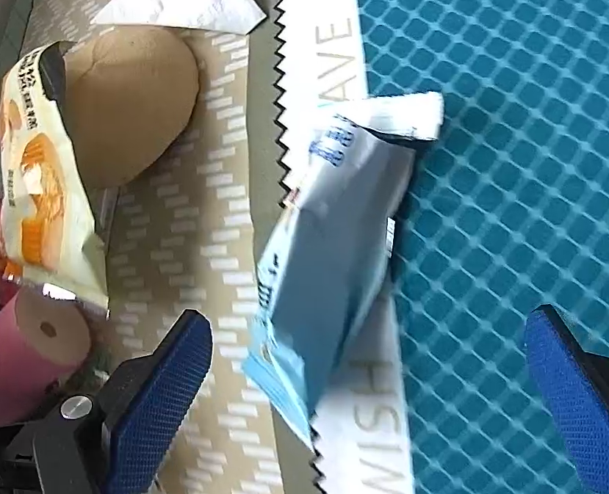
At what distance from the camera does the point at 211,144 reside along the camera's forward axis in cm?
22.5

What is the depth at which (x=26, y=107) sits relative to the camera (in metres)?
0.19

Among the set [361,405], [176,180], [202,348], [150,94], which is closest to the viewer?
[202,348]

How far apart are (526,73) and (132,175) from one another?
0.641 ft

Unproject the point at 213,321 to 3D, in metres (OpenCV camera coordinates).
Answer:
(-0.044, 0.036, 0.215)

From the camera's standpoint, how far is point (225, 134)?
8.71 inches

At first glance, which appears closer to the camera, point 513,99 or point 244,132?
point 513,99

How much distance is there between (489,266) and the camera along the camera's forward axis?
0.533 feet

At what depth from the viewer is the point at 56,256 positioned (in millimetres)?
196

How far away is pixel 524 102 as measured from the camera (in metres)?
0.16

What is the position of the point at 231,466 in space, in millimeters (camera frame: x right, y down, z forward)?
(-39, 109, 205)

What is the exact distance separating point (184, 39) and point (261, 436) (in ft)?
0.73

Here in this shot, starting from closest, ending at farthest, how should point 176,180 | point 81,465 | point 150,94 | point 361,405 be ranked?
point 81,465, point 361,405, point 150,94, point 176,180

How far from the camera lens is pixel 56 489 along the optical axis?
0.06 meters

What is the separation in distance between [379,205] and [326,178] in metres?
0.03

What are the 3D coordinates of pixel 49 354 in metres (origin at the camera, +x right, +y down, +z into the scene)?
(-0.136, 0.060, 0.208)

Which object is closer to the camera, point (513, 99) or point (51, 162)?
point (513, 99)

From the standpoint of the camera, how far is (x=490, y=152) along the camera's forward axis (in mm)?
165

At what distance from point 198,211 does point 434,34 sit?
0.14 m

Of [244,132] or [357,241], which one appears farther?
[244,132]

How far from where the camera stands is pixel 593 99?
0.15 meters

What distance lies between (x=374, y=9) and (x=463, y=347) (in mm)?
158

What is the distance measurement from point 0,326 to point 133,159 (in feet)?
0.39
